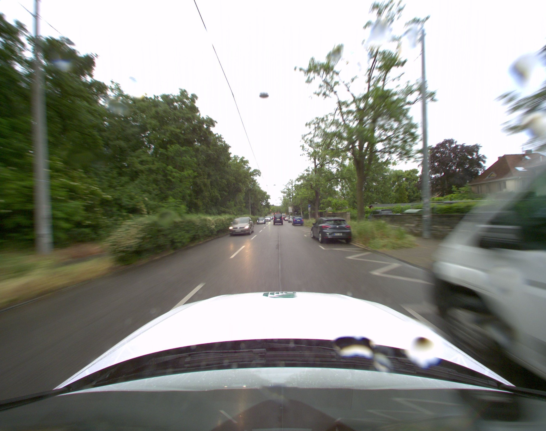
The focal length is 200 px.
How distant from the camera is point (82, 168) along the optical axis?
13223 millimetres

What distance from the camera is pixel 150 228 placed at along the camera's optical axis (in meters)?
7.95

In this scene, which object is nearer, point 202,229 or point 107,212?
point 202,229

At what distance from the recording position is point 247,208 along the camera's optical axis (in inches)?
3143

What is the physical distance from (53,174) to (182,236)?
22.4 feet

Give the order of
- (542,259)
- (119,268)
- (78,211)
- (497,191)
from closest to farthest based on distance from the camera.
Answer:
(542,259), (497,191), (119,268), (78,211)

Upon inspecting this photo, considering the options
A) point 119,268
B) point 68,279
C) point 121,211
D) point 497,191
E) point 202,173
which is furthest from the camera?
point 202,173

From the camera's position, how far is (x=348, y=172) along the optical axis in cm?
2374

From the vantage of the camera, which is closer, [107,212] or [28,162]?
[28,162]

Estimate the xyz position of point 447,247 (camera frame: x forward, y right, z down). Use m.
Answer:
(2.46, 2.05, 0.40)

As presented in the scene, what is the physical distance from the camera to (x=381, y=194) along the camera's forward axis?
4070cm

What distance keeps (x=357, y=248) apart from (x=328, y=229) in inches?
81.7

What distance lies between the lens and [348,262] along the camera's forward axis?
6531mm

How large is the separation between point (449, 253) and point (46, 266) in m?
8.17

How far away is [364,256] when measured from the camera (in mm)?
7697

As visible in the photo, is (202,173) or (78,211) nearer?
(78,211)

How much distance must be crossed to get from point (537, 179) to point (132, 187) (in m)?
21.6

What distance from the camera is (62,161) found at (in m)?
11.8

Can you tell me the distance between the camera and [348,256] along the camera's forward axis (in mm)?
7497

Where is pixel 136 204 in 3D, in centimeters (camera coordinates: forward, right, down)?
(1575, -1081, -79)

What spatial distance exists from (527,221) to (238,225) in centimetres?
1680

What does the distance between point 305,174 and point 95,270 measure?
24688mm

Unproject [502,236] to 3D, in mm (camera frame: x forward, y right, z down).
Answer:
(1866, 2062, 202)
